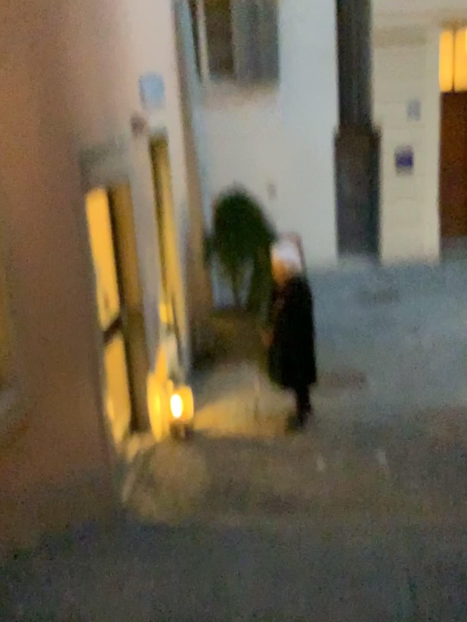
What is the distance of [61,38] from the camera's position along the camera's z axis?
4537 millimetres

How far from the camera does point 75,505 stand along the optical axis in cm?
447

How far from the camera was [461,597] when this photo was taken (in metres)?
2.74

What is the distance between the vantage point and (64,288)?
449 cm

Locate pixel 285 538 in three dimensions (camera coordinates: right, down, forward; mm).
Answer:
(221, 972, 3344)

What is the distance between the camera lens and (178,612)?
2777 millimetres

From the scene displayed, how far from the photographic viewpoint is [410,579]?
289cm

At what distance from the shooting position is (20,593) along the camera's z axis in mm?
2942

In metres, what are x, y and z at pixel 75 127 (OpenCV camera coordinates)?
(-0.95, -1.11, 4.78)

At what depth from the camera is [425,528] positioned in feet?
11.0

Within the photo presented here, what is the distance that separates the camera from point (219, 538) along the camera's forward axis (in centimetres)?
338
